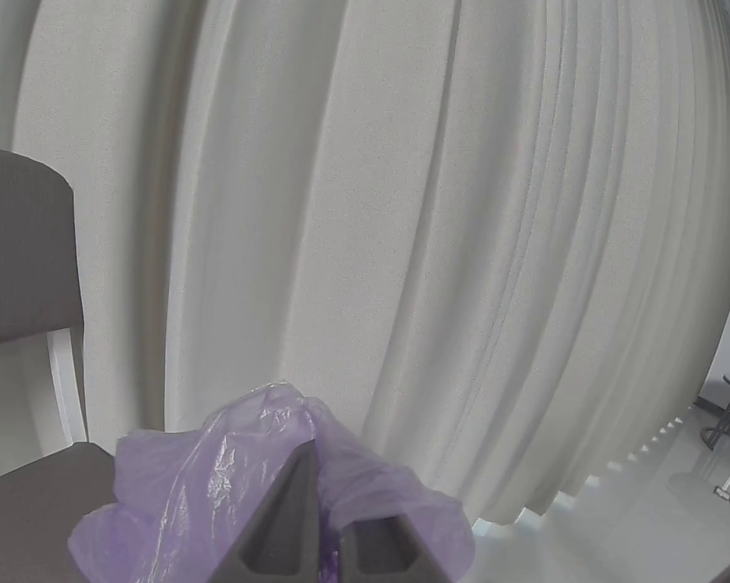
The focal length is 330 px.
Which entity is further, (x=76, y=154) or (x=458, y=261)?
(x=458, y=261)

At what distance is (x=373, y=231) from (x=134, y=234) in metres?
0.272

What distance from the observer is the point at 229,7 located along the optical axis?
0.229 meters

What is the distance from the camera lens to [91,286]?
0.950 ft

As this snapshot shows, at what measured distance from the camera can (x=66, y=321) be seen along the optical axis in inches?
11.36

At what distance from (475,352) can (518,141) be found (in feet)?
0.981

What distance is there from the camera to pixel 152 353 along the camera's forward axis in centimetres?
33.0

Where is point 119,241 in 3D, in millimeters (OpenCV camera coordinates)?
(-260, -52, 286)

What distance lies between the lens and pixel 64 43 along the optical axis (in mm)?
209

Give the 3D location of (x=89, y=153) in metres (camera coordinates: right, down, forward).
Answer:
(-0.288, -0.146, 0.251)

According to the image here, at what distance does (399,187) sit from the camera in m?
0.367

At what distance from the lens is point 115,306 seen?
0.991 feet

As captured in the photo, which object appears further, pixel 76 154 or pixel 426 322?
pixel 426 322

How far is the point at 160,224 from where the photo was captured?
308 millimetres

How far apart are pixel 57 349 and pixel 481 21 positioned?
2.256 ft

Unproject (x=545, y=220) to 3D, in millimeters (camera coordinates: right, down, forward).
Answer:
(266, -101, 446)

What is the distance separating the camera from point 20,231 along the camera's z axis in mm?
222

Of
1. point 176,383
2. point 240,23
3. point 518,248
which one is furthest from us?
point 518,248

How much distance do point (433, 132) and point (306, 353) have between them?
319mm

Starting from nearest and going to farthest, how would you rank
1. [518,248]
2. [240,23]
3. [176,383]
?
[240,23] < [176,383] < [518,248]

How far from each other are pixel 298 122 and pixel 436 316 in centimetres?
31.3

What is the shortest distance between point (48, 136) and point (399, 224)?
425 mm

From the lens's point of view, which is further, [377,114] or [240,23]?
[377,114]
